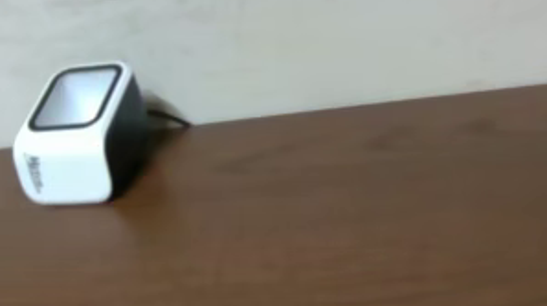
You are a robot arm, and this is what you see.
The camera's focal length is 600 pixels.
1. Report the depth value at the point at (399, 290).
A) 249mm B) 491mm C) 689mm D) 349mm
D)
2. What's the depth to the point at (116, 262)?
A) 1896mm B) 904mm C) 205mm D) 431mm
D)
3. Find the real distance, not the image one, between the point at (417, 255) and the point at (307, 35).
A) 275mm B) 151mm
A)
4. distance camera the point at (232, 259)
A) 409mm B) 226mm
A)
